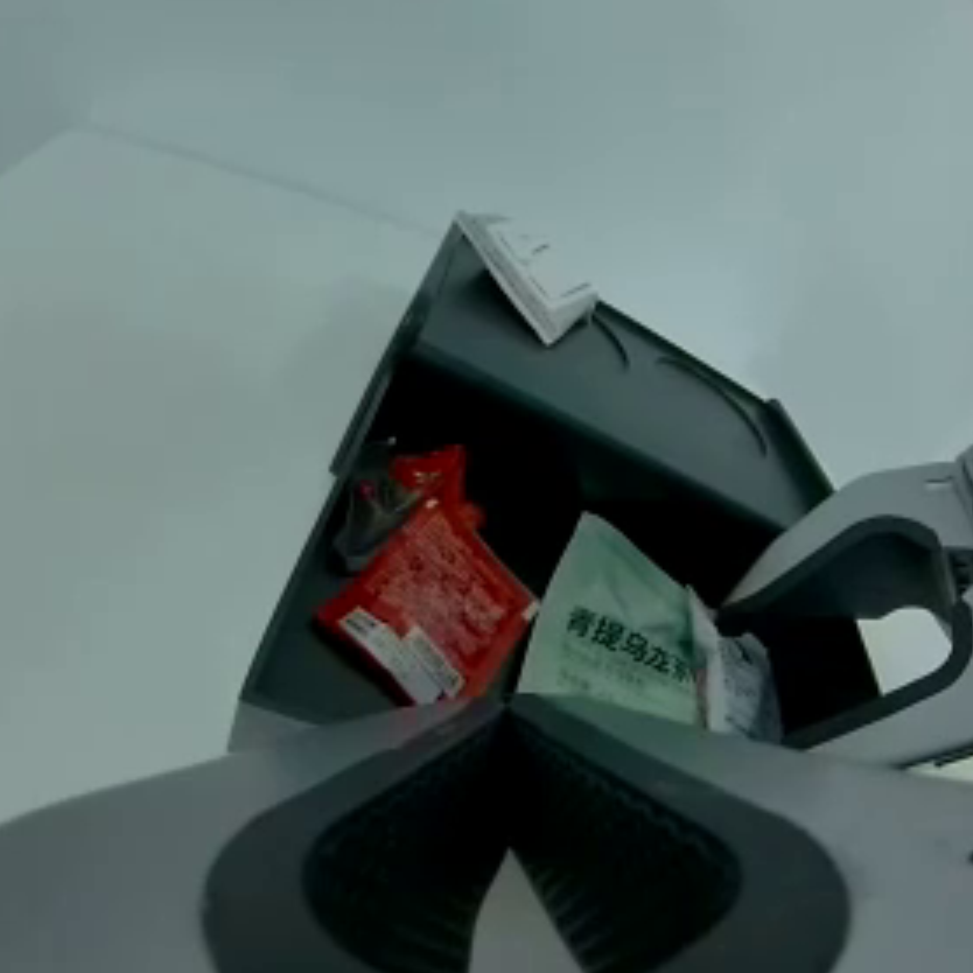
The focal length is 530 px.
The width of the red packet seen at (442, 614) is 0.061 m.
